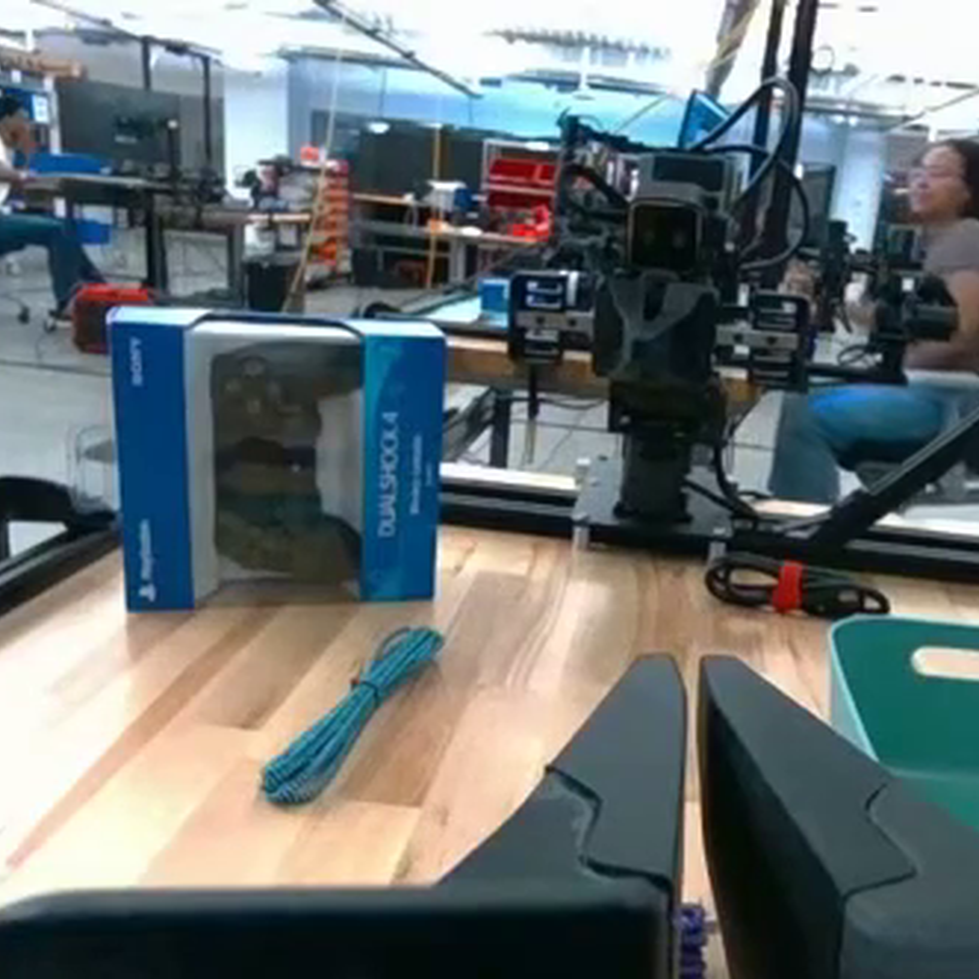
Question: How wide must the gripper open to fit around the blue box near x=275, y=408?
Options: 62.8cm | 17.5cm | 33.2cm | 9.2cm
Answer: 17.5cm

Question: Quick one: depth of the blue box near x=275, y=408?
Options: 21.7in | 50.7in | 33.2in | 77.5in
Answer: 21.7in

